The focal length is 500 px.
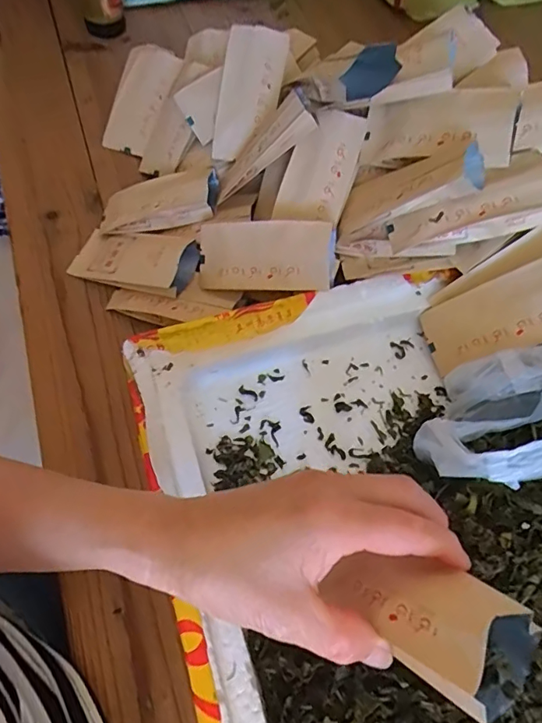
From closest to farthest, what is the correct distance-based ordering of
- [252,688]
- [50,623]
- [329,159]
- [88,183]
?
[252,688] < [50,623] < [329,159] < [88,183]

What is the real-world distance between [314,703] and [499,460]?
0.158 meters

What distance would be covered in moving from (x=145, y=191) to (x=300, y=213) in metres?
0.144

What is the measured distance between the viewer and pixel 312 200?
0.391 metres

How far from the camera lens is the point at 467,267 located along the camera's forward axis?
0.368m

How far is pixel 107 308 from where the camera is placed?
16.24 inches

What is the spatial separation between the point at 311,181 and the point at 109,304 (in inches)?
7.56

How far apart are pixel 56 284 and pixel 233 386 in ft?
0.618

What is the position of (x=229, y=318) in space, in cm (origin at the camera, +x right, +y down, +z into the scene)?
(-3.0, -3.1, 35.4)

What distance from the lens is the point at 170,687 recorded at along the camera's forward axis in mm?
304

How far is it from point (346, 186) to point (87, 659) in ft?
1.226

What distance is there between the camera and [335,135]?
38.4cm

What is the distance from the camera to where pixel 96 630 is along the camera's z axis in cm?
31.3

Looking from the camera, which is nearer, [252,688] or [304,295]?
[252,688]

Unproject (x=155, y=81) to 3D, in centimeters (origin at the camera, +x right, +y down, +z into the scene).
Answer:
(-11.9, -28.8, 51.0)

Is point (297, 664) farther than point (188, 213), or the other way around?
point (188, 213)

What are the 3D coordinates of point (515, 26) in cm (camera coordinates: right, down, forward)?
(30.7, -42.0, 62.2)

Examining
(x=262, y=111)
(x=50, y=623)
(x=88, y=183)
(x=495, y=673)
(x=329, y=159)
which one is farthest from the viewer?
(x=88, y=183)

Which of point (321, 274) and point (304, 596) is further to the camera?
point (321, 274)

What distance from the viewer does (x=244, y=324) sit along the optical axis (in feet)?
1.136

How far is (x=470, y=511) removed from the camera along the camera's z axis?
11.18 inches

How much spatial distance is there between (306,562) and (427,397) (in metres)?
0.191

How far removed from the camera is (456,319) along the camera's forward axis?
365mm
